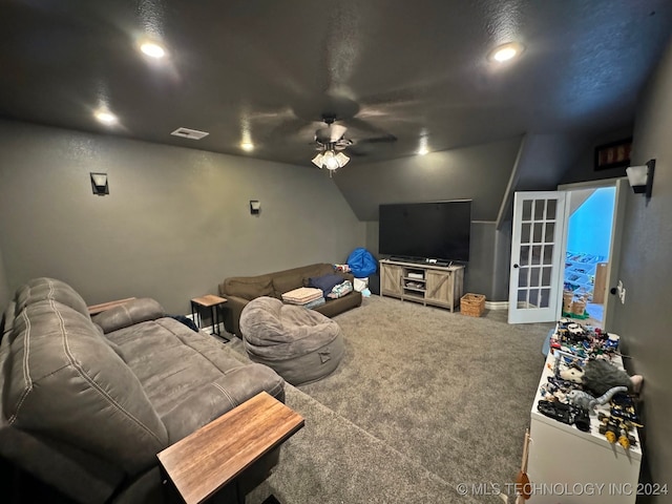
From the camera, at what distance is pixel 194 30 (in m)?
1.32

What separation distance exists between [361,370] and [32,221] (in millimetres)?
3536

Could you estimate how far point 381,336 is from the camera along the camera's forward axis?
3646mm

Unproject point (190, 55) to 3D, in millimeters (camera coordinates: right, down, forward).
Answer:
(-812, -1099, 1510)

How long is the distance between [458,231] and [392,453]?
3.63 metres

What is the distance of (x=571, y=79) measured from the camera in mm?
1863

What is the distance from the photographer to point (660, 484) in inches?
46.3

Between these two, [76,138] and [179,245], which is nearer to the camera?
[76,138]

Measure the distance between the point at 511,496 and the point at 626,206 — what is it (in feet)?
8.50

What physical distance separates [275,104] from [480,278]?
4253mm

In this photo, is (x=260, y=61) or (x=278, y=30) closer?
(x=278, y=30)

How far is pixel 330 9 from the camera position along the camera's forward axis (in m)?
1.20

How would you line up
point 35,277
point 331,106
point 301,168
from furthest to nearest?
point 301,168
point 35,277
point 331,106

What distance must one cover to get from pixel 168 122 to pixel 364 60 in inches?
78.9

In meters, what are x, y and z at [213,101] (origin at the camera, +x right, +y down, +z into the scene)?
(-0.96, -1.18, 2.11)

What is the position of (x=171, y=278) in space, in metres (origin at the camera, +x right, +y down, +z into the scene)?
(-2.11, 0.34, 3.46)

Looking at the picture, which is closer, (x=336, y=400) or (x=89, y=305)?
(x=336, y=400)

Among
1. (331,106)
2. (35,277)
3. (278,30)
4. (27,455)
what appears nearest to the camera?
(27,455)

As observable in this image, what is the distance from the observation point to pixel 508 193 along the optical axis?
3906 mm

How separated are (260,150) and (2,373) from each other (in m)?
3.23

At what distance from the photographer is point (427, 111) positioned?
239 cm

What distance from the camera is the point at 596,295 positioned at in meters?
4.82

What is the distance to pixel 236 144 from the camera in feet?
11.0
